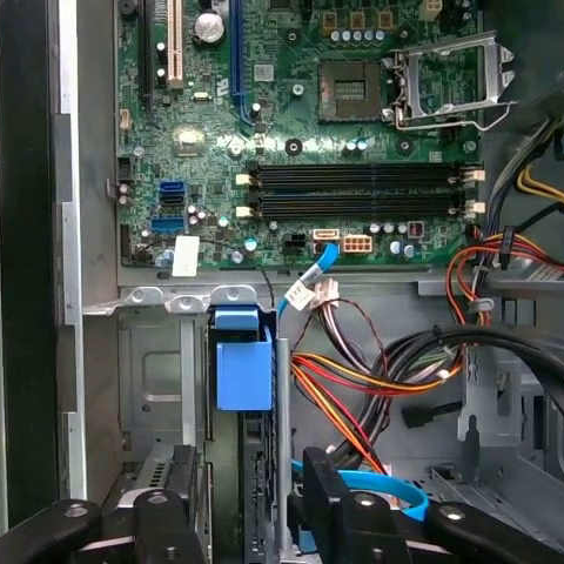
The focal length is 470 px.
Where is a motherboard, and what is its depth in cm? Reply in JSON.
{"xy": [266, 147], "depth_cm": 31.4}
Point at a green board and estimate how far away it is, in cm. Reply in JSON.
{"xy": [182, 140], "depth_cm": 31.4}
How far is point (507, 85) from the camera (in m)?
0.284
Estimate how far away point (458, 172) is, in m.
0.299
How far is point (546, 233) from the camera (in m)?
0.319
